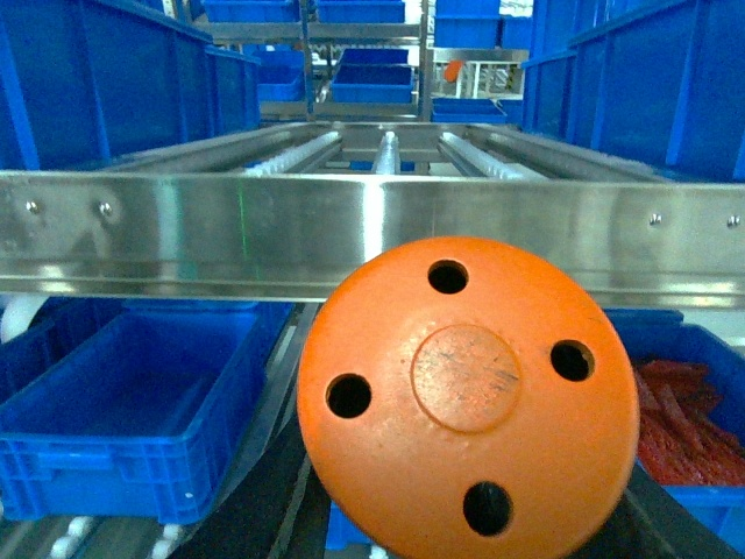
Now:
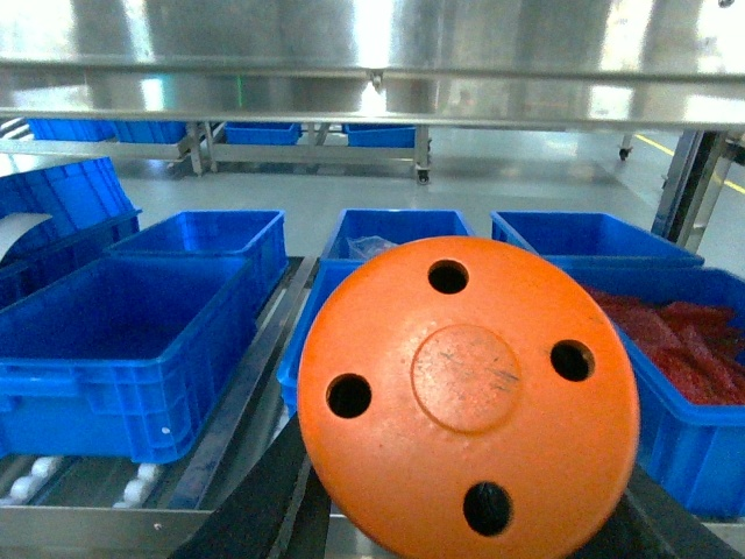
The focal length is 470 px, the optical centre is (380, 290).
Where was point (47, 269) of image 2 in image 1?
[70, 321]
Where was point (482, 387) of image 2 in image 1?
moved
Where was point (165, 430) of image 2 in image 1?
[189, 495]
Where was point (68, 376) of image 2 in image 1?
[103, 452]
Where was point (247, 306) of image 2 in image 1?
[257, 360]
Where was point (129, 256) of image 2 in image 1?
[148, 312]
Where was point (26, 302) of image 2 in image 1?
[58, 367]
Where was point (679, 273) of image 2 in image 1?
[659, 330]
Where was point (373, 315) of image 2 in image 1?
moved
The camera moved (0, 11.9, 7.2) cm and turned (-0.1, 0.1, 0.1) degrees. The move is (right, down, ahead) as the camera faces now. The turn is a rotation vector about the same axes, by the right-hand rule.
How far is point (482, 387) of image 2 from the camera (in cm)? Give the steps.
In image 1: it moved, so can't triangulate
Depth by eye ≈ 6.4 cm
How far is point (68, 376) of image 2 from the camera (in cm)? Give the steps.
In image 1: (103, 452)
Lens distortion: small
Corrected for the turn = (103, 452) rotated by (0.1, -0.1, -0.1) degrees = (102, 452)
Parallax in y = 452 - 376 = 76 px
Pixels from centre = 452 - 290 = 162 px
Depth = (focal length * move down - pixels from centre * move ahead) / parallax = (470 * 11.9 - 162 * 7.2) / 76 = (5593 - 1166.4) / 76 = 4426.6 / 76 = 58.2 cm
